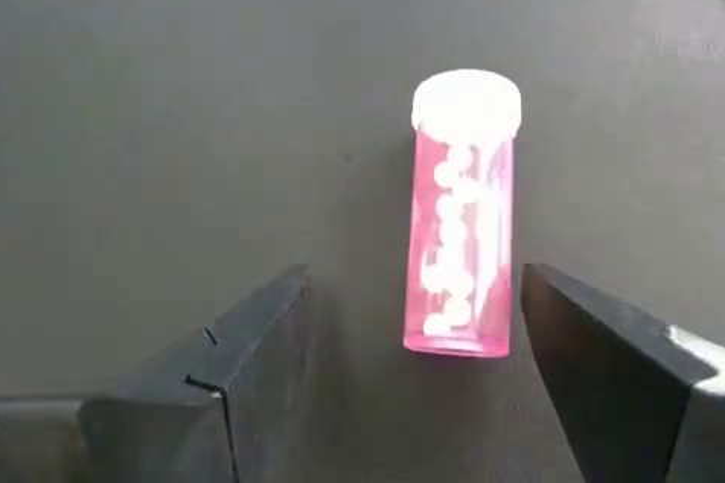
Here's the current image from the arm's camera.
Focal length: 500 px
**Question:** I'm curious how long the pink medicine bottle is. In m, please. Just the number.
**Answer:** 0.064

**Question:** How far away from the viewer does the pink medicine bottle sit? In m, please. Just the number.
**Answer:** 0.104

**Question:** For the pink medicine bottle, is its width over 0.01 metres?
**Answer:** yes

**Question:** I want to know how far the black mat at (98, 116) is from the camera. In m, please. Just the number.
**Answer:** 0.140

